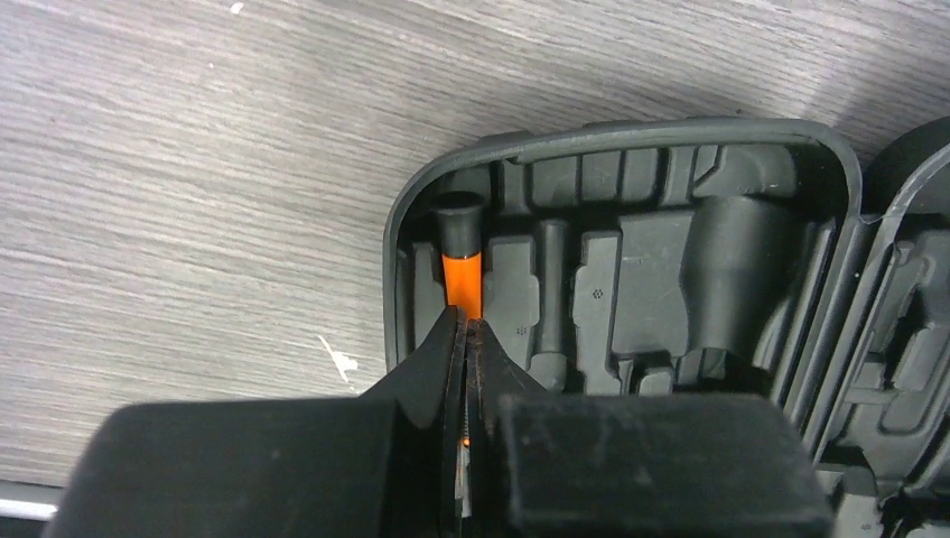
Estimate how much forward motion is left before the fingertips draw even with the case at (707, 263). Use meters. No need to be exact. That'd be 0.03 m.
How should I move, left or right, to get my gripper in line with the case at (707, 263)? Right for the case at (707, 263).
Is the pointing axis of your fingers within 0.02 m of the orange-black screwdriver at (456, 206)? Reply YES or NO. NO
